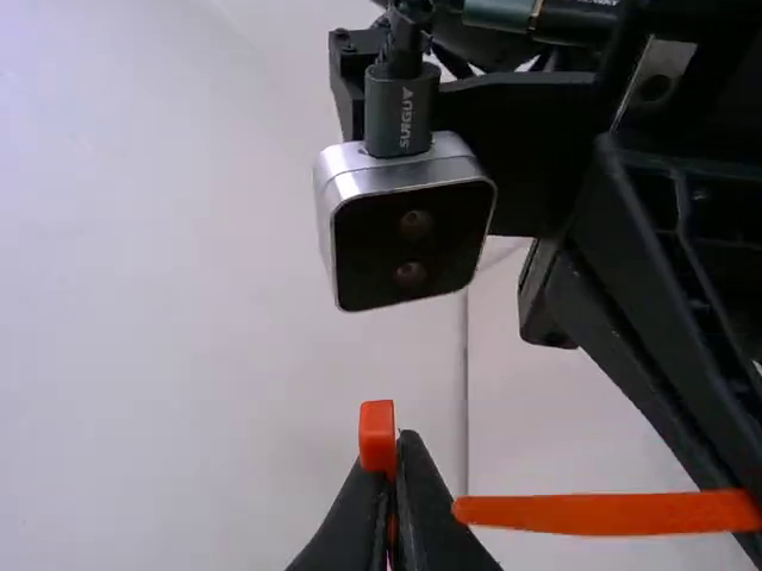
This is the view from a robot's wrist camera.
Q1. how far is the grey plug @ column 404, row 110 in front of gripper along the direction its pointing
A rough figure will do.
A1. approx. 4 cm

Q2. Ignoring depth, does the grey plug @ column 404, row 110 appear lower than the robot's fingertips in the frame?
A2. no

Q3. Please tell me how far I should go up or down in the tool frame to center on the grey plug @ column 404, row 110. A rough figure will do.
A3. 6 cm up

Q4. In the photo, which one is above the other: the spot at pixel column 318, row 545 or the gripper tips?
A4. the gripper tips

